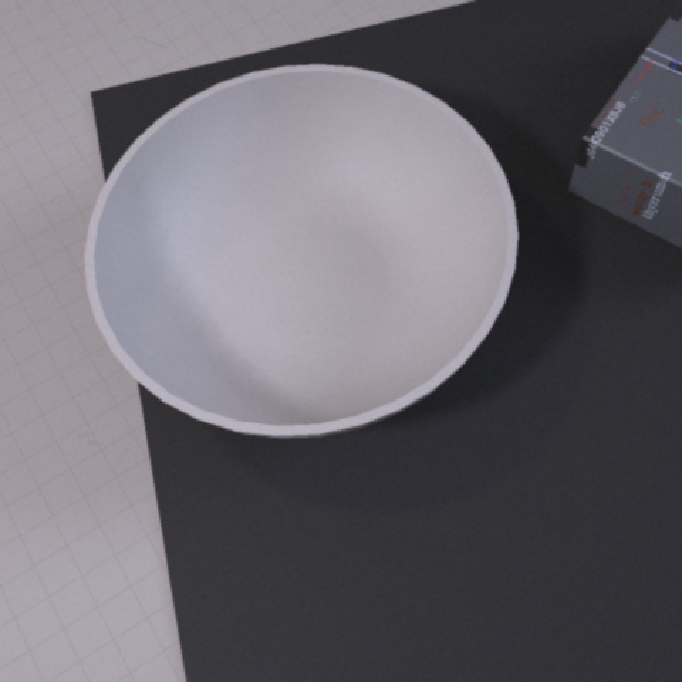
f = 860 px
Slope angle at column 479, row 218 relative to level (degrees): 60°
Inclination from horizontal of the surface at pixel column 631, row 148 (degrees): 1°
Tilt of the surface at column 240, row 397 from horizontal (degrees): 43°
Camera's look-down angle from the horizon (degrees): 64°
